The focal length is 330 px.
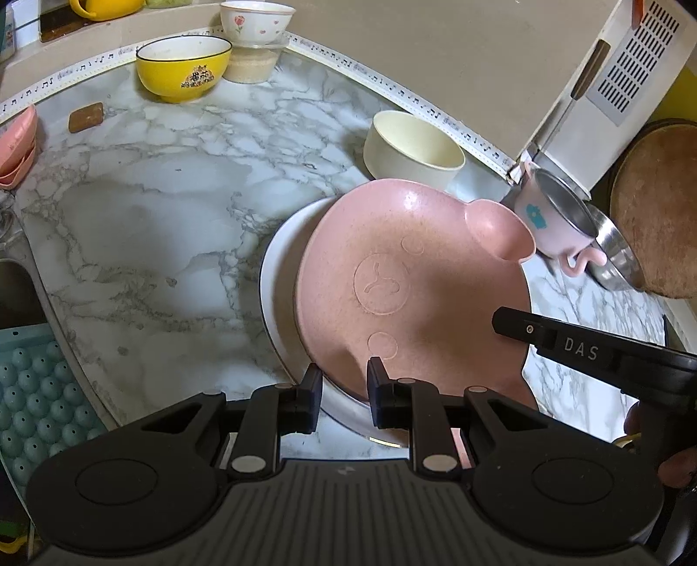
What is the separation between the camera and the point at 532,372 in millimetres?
273

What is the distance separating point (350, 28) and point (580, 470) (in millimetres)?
517

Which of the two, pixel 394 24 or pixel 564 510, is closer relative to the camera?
pixel 564 510

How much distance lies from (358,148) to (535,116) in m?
0.225

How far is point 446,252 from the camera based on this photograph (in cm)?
24.0

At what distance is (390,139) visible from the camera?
0.365 metres

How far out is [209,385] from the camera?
0.192m

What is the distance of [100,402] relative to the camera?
16.1cm

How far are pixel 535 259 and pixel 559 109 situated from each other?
250 mm

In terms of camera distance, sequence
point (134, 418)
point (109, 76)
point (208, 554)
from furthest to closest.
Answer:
point (109, 76) → point (134, 418) → point (208, 554)

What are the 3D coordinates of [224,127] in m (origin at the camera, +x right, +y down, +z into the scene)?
(-0.144, -0.194, 0.338)

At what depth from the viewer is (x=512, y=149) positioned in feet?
1.112

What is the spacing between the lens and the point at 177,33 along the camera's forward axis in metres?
0.330

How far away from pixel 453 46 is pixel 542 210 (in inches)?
9.07

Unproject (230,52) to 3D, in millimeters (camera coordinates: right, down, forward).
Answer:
(-148, -306, 319)

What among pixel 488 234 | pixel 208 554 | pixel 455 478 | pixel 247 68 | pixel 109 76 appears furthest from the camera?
pixel 247 68

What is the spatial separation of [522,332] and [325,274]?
5.12 inches

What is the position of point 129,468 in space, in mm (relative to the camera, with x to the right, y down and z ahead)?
(-46, 38, 50)

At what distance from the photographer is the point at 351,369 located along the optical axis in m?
0.170

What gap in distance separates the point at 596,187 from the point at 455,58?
0.401 m

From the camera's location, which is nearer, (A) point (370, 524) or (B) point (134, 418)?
(A) point (370, 524)

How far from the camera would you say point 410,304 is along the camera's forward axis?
0.222 meters

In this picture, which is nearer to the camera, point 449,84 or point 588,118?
point 449,84
